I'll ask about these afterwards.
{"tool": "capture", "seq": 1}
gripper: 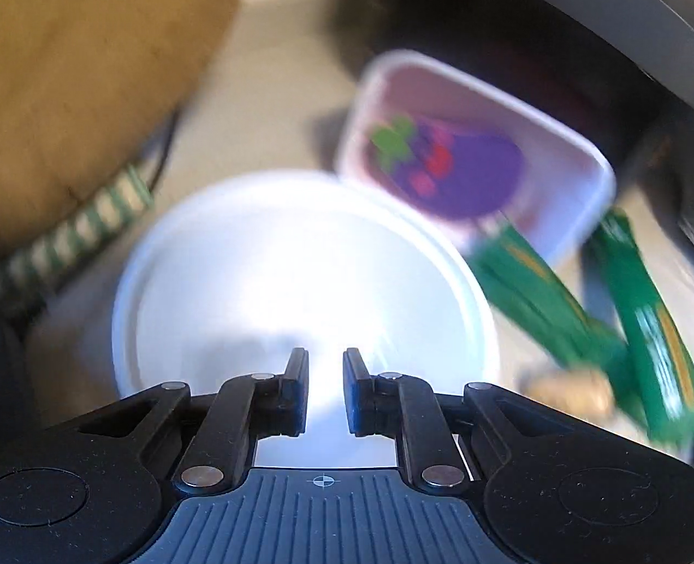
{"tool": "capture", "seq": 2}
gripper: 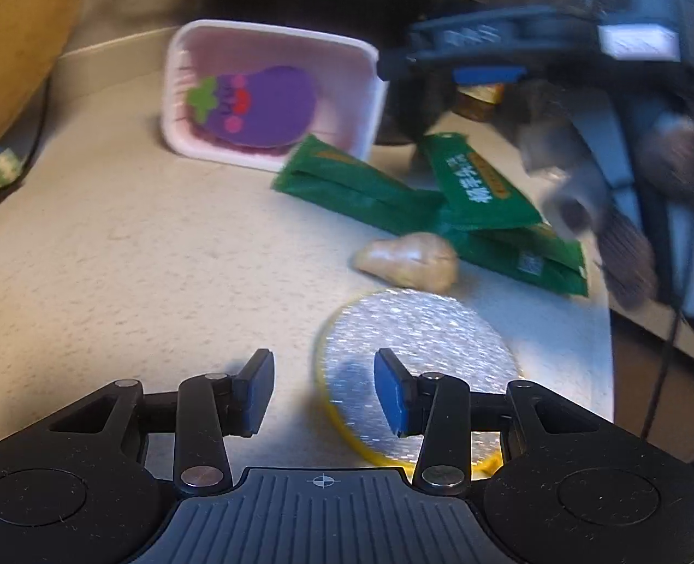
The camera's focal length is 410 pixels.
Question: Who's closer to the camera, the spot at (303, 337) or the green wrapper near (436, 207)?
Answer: spot at (303, 337)

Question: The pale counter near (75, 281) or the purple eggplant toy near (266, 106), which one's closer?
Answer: pale counter

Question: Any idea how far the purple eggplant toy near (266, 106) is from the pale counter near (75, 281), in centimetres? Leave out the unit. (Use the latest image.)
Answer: 19.9

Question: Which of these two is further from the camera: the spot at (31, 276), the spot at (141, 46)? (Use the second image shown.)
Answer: spot at (141, 46)

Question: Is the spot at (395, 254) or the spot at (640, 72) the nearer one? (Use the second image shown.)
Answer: spot at (640, 72)

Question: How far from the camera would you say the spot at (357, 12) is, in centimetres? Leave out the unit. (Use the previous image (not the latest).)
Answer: 44.1

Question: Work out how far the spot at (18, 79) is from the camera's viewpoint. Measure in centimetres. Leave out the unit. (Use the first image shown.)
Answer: 13.4

